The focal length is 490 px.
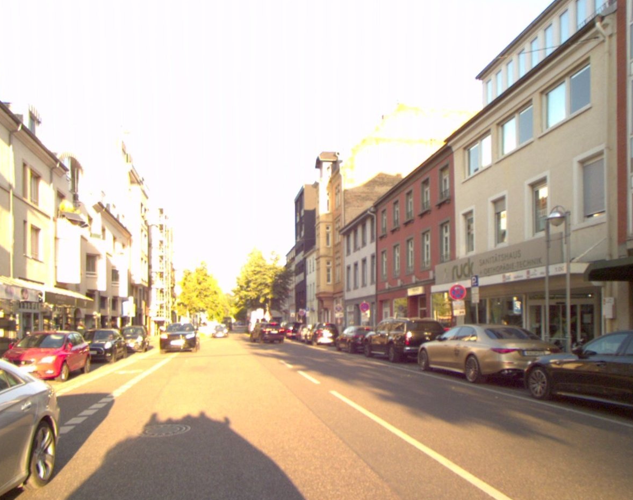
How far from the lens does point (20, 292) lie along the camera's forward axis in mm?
18528

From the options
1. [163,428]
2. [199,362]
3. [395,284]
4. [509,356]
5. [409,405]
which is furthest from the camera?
[395,284]

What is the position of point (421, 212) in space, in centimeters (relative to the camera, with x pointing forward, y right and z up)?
(2779, 568, 187)

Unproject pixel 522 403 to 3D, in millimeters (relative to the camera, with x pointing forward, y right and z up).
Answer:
(9657, 4096, -3088)

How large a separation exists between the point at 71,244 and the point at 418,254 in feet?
64.9

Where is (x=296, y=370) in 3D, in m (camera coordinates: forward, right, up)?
(15.37, -0.65, -3.92)

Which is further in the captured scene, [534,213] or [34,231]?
[34,231]

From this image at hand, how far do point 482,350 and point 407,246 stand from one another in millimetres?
17934

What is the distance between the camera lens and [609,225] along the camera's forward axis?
14146 mm

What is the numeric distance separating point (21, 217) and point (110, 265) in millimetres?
17633

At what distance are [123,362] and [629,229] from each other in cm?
1904

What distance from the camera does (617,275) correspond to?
12925mm

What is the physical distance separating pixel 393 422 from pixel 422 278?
20.1 meters

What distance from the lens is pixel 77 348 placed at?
48.2 feet

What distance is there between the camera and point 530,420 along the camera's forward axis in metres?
7.91

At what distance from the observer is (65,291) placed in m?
27.4

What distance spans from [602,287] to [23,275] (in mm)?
22996

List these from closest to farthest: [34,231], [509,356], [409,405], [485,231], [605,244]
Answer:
1. [409,405]
2. [509,356]
3. [605,244]
4. [485,231]
5. [34,231]

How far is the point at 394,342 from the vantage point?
60.2 ft

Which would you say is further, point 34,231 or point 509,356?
point 34,231

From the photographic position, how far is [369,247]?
122ft

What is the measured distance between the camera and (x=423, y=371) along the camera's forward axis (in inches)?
593

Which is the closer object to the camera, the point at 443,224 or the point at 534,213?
the point at 534,213
